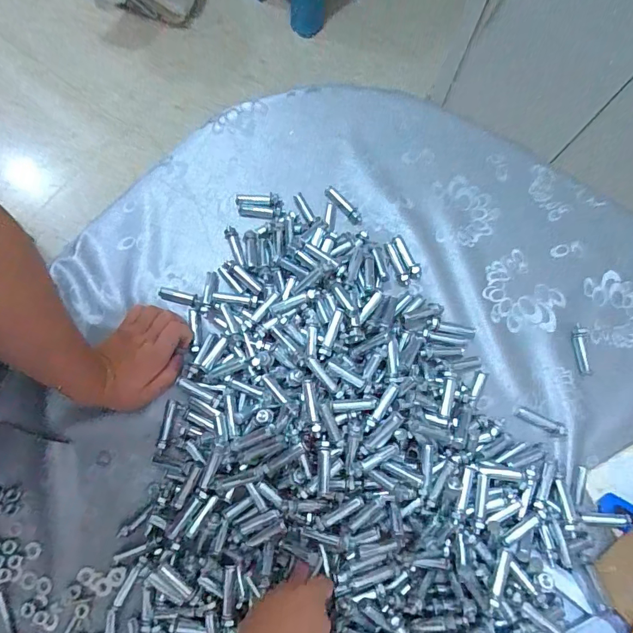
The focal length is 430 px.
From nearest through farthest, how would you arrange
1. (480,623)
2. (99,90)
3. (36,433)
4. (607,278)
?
1. (480,623)
2. (36,433)
3. (607,278)
4. (99,90)

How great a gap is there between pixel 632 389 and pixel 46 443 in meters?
0.635

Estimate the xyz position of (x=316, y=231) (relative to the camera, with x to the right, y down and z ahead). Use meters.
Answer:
(0.000, -0.095, 0.482)

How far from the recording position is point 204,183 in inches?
20.66

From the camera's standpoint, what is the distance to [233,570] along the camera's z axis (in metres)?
0.409

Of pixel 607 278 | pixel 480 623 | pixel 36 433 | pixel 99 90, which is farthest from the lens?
pixel 99 90

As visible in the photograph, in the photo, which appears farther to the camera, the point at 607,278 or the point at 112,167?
the point at 112,167

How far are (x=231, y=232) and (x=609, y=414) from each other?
46.6 centimetres

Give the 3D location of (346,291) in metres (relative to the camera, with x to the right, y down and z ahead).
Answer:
(0.032, -0.027, 0.461)

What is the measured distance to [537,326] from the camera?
0.489 meters

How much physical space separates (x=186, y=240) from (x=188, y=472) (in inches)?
10.20

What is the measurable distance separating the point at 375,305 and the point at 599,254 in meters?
0.286

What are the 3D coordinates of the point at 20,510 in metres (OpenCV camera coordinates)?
(-0.303, 0.198, 0.439)

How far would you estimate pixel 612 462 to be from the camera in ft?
1.486

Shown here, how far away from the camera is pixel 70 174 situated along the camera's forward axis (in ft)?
5.016

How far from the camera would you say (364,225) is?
0.515 m

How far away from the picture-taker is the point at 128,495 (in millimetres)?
441

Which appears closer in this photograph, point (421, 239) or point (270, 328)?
point (270, 328)

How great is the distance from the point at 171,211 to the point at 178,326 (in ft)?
0.489

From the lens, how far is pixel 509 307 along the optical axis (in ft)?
1.627

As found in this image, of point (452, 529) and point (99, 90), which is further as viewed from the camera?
point (99, 90)

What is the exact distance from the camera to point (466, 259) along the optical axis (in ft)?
1.672

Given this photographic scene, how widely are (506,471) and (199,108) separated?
1380 mm
